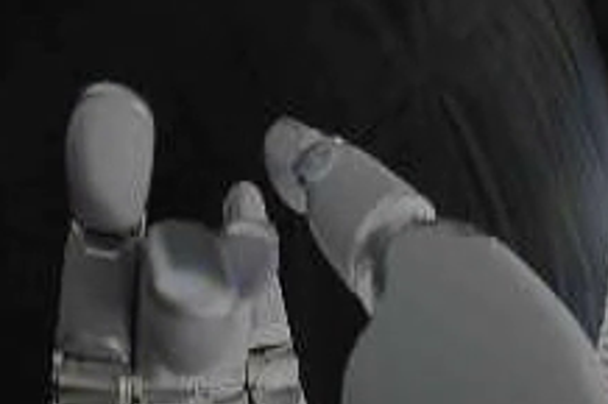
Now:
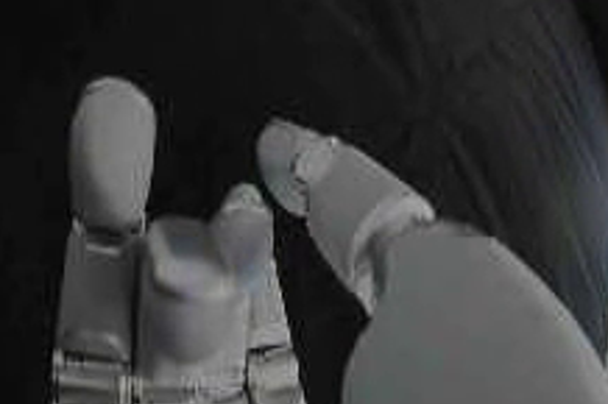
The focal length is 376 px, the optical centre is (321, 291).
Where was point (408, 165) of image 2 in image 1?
[408, 142]
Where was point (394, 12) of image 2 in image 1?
out of view
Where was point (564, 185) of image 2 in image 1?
[563, 166]
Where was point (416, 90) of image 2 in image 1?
[416, 60]
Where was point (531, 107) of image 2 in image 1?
[532, 85]
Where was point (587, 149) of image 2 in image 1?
[587, 133]
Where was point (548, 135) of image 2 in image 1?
[548, 115]
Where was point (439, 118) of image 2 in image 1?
[438, 89]
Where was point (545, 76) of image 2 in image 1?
[547, 56]
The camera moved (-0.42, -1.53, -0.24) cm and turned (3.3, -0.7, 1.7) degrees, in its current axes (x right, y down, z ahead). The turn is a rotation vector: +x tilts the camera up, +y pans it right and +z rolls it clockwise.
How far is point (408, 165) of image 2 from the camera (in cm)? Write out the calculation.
Same point in image 1: (408, 142)
Lens distortion: too large to triangulate
Depth ≈ 86.9 cm
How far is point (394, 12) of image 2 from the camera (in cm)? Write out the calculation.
Same point in image 1: out of view, so can't triangulate
Depth ≈ 87.2 cm
